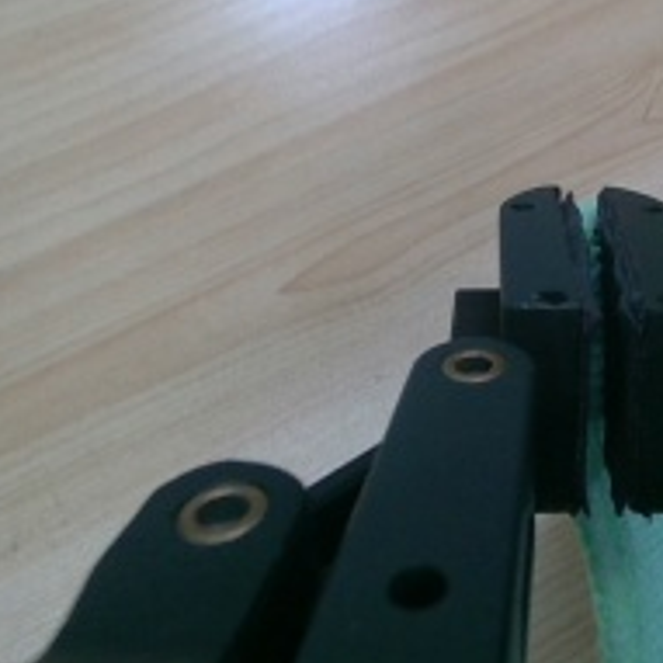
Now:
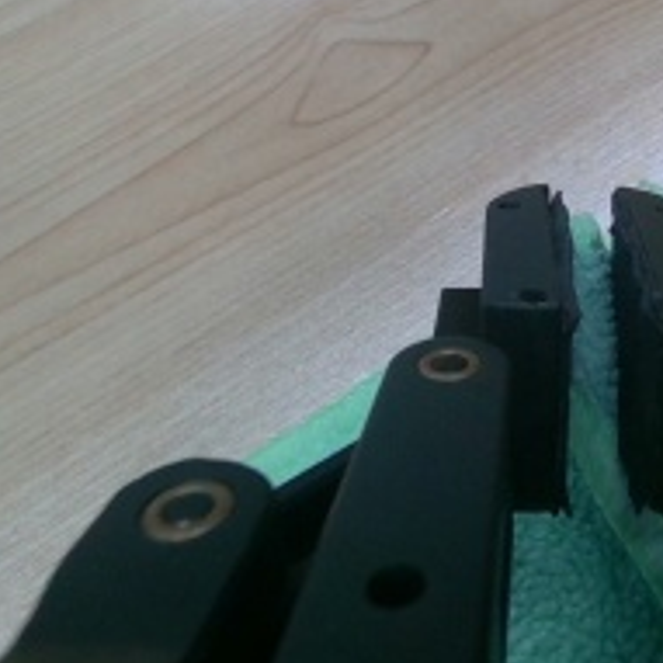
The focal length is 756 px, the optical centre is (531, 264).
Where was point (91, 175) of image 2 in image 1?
[531, 140]
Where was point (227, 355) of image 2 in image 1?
hidden
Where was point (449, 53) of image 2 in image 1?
out of view
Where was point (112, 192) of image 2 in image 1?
[545, 150]
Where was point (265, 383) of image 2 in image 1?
hidden
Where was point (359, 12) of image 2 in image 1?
out of view
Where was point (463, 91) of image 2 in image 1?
out of view
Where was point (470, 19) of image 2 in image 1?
out of view
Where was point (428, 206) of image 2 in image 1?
out of view
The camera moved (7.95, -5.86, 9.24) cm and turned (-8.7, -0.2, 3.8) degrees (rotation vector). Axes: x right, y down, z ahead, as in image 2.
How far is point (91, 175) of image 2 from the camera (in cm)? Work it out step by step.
Same point in image 1: (531, 140)
Lens distortion: small
Without the rotation = (531, 140) rotated by (8.7, 0.2, -3.8) degrees = (521, 18)
Disparity in x = 521 - 91 = 430 px
Pixels from centre = 521 - 531 = -10 px
Depth = (focal length * move right - pixels from centre * move ahead) / disparity = (756 * 7.95 - (-10) * 9.24) / 430 = (6010.2 - (-92.4)) / 430 = 6102.6 / 430 = 14.2 cm
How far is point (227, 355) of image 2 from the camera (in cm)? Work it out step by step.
Same point in image 1: hidden, so can't triangulate
Depth: about 12.9 cm
